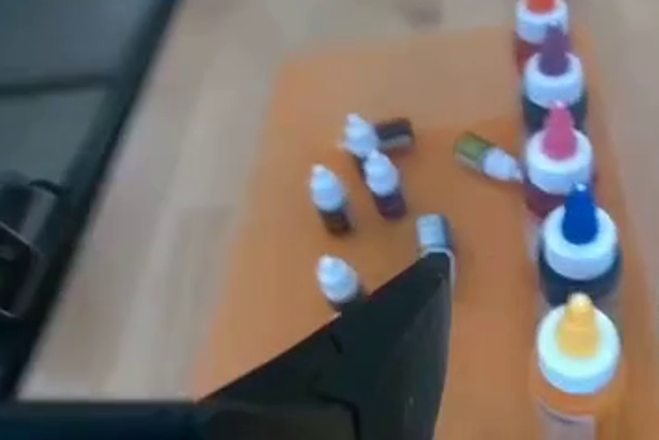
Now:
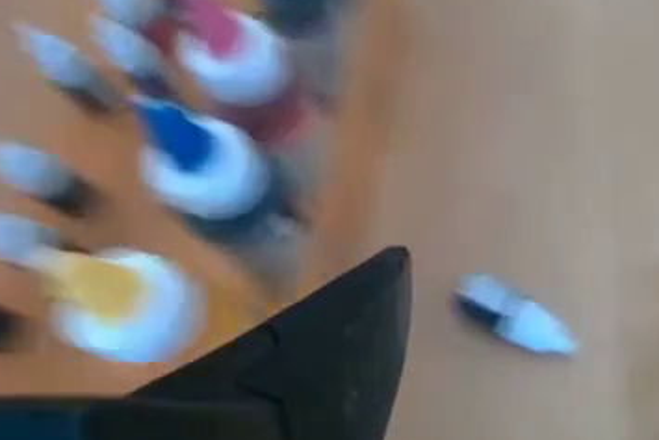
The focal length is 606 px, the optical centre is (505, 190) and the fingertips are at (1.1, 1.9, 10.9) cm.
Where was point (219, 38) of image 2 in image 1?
[565, 143]
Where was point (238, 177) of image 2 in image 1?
[609, 245]
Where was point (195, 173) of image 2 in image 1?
[584, 243]
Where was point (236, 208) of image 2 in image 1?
[607, 269]
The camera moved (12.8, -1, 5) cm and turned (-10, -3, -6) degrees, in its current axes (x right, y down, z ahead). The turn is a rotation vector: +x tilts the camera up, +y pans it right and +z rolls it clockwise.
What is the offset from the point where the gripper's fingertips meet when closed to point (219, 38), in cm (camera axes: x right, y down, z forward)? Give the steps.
Match in image 1: (565, 143)
Lens distortion: small
Corrected for the turn = (565, 143) rotated by (10, 3, 6) degrees = (610, 42)
Disparity in x = 610 − 219 = 391 px
Pixels from centre = 610 − 505 = 105 px
Depth = (focal length × move right − pixels from centre × move ahead) / disparity = (606 × 12.8 − 105 × 5) / 391 = (7756.8 − 525) / 391 = 7231.8 / 391 = 18.5 cm
Right of the camera = (x − centre x) × depth / focal length = (219 − 505) × 18.5 / 606 = -8.7 cm
Down from the camera = (y − centre y) × depth / focal length = (38 − 190) × 18.5 / 606 = -4.6 cm
Offset = (right, down, depth) − fingertips = (-8.7, -4.6, 18.5) − (1.1, 1.9, 10.9) = (-9.8, -6.5, 7.6) cm
Between the fingers? no
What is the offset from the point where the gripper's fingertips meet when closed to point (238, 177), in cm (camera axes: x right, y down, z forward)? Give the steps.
Match in image 1: (609, 245)
Lens distortion: small
Corrected for the turn = (609, 245) rotated by (10, 3, 6) degrees = (641, 152)
Disparity in x = 641 − 238 = 403 px
Pixels from centre = 641 − 505 = 136 px
Depth = (focal length × move right − pixels from centre × move ahead) / disparity = (606 × 12.8 − 136 × 5) / 403 = (7756.8 − 680) / 403 = 7076.8 / 403 = 17.6 cm
Right of the camera = (x − centre x) × depth / focal length = (238 − 505) × 17.6 / 606 = -7.8 cm
Down from the camera = (y − centre y) × depth / focal length = (177 − 190) × 17.6 / 606 = -0.4 cm
Offset = (right, down, depth) − fingertips = (-7.8, -0.4, 17.6) − (1.1, 1.9, 10.9) = (-8.9, -2.3, 6.7) cm
Between the fingers? no
